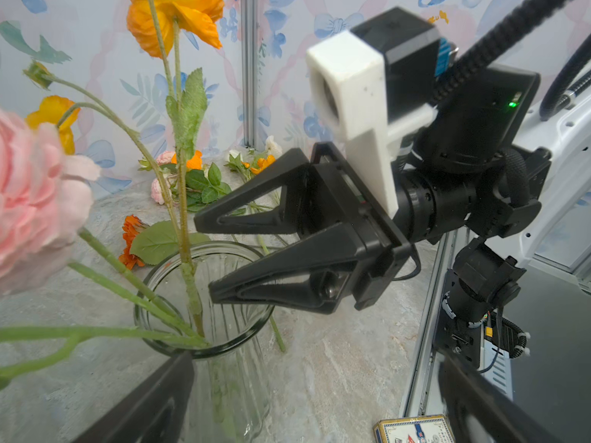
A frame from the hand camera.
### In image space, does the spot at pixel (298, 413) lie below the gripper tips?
yes

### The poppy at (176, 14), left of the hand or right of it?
left

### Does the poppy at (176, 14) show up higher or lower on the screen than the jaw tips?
higher

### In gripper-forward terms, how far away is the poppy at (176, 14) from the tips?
around 18.0 centimetres

